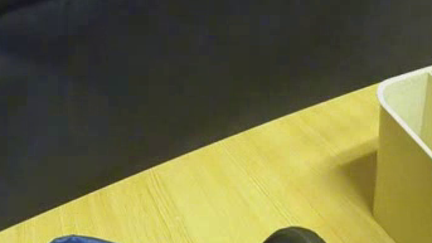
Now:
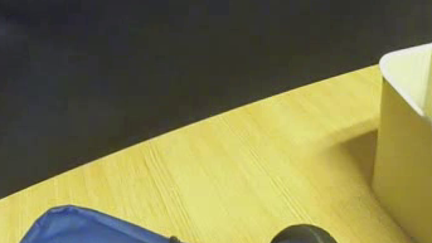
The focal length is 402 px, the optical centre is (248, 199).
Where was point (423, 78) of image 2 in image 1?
[420, 102]
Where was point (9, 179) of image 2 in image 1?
[14, 209]
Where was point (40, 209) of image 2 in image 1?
[46, 239]
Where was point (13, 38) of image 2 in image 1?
[14, 70]
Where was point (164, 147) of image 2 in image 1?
[167, 174]
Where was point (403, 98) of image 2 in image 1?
[400, 124]
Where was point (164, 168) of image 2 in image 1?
[167, 194]
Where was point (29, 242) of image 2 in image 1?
out of view
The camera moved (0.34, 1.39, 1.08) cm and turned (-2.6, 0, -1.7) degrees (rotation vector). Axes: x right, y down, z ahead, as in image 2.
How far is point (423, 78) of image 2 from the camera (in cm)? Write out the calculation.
Same point in image 1: (420, 102)
Lens distortion: too large to triangulate
Depth ≈ 40.3 cm
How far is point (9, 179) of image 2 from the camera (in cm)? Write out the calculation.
Same point in image 1: (14, 209)
Lens distortion: too large to triangulate
Depth ≈ 53.3 cm
